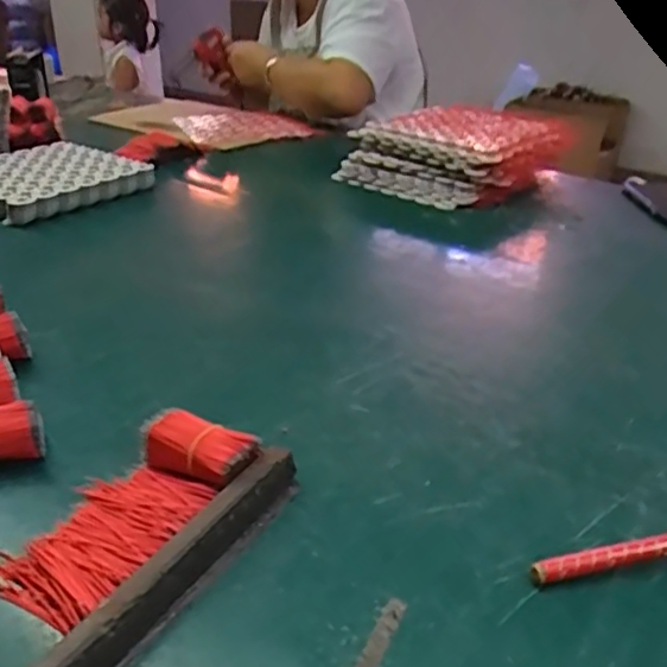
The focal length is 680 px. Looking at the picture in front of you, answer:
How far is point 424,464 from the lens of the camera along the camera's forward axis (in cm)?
44.5

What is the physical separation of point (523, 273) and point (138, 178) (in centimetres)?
54.8

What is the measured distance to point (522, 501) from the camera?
415 mm

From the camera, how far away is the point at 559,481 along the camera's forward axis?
0.435 meters

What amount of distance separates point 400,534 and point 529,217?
2.010 ft

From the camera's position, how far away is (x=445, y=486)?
42.7 cm

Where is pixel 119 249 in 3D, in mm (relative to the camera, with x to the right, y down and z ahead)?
(-240, -94, 758)

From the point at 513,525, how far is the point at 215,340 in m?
0.315

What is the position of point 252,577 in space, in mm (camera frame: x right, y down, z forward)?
(-43, 129, 358)

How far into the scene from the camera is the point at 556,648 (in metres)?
0.325

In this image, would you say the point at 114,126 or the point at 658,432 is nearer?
the point at 658,432

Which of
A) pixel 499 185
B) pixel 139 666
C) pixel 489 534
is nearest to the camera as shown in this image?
pixel 139 666

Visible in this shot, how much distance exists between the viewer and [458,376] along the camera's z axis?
53.9cm

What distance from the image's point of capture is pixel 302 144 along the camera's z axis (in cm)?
122.9

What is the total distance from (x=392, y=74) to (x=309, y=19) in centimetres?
21.1

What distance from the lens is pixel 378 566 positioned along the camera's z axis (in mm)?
366

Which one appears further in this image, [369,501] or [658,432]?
[658,432]

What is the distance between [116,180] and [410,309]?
49.0 cm

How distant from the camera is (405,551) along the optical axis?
1.232ft

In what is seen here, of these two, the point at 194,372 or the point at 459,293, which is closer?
the point at 194,372

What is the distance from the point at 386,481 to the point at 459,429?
80mm

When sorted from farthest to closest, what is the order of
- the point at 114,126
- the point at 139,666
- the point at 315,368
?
the point at 114,126, the point at 315,368, the point at 139,666

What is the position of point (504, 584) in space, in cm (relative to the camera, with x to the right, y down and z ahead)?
(9.1, 13.4, 36.0)
